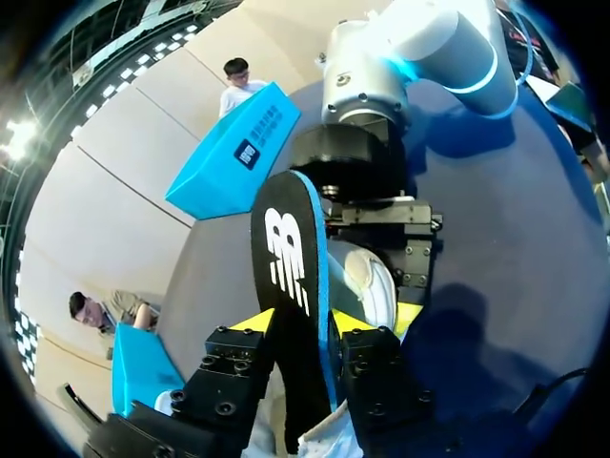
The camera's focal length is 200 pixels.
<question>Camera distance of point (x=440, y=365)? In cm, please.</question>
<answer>11.8</answer>
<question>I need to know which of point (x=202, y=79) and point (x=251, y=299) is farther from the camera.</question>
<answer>point (x=202, y=79)</answer>
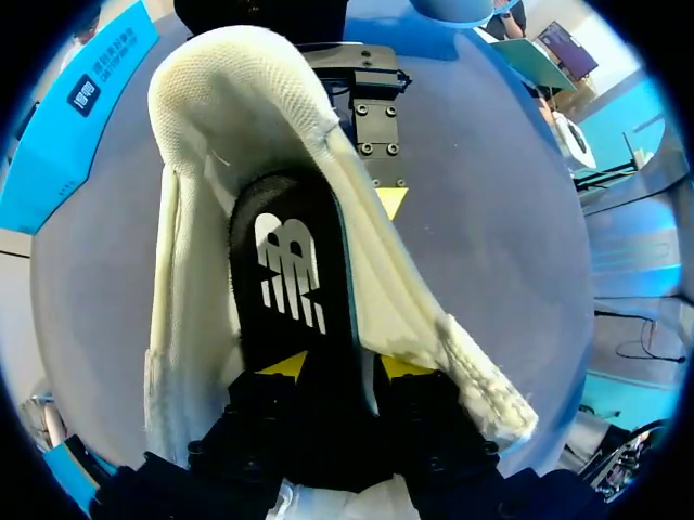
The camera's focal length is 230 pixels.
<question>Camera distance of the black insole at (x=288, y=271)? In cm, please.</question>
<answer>10.9</answer>
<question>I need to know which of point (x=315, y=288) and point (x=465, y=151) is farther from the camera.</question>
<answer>point (x=465, y=151)</answer>
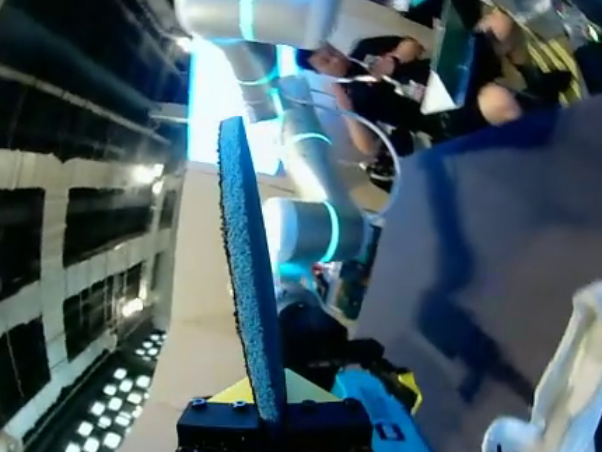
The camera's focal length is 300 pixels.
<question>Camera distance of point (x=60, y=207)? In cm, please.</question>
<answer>368.5</answer>
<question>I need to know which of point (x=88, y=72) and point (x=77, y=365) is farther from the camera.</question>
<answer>point (x=77, y=365)</answer>
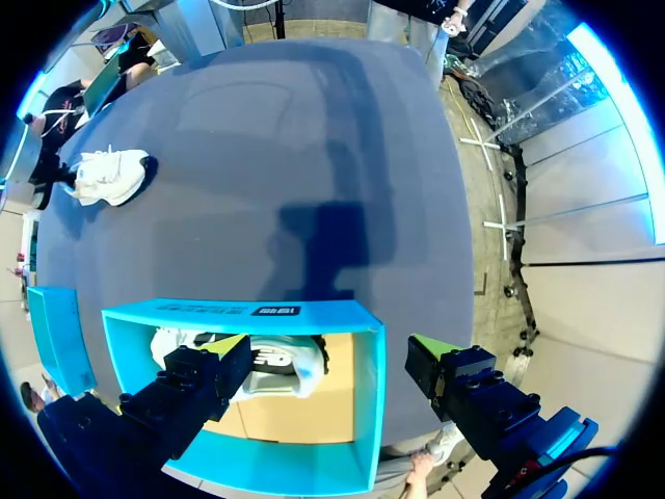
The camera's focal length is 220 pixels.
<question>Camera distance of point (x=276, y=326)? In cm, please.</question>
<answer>19.3</answer>
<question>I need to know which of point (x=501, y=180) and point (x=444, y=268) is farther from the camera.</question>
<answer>point (x=501, y=180)</answer>
